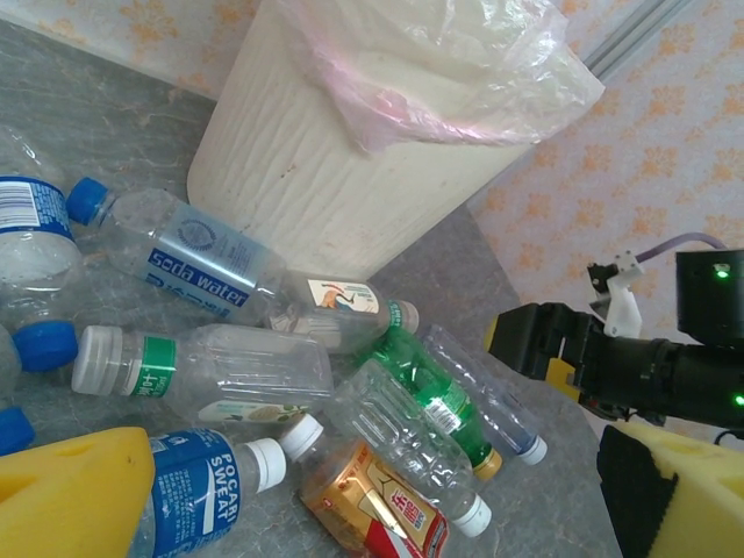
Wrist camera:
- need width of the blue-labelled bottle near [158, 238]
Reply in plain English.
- 65mm wide.
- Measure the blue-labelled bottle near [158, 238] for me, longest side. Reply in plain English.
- It's about 156mm long.
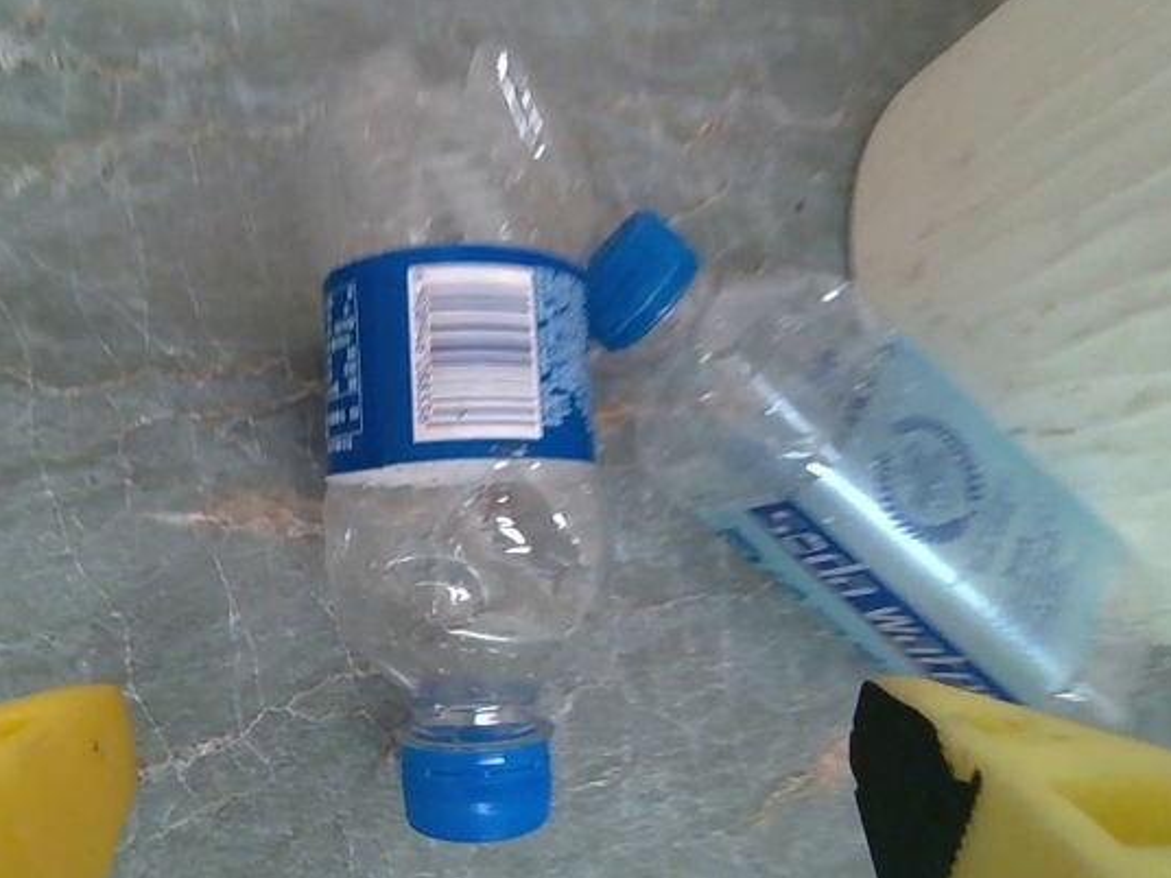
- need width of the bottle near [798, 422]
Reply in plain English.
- 61mm wide.
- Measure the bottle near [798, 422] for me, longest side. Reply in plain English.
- It's about 162mm long.
